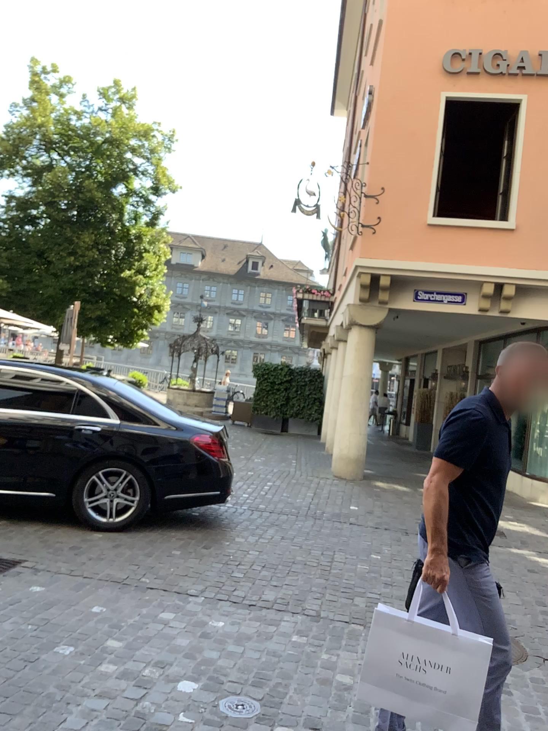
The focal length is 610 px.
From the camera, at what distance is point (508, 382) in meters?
2.39

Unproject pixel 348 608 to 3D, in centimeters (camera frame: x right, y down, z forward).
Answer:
(51, 170, 425)

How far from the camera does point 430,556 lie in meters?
2.28

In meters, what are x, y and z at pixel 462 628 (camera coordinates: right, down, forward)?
(0.70, 0.99, 2.29)

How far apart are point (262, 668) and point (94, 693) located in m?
0.89

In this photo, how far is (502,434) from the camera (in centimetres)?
246

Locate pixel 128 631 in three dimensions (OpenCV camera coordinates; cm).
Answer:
(-85, 154, 354)

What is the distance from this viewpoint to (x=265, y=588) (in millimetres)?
4535

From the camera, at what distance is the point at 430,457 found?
2.35m

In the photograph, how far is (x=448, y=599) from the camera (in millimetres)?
2303

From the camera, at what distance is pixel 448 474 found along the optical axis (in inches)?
93.5

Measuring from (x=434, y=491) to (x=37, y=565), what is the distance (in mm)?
3403

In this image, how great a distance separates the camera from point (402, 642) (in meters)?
2.20

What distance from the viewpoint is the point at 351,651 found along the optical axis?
3.57 meters
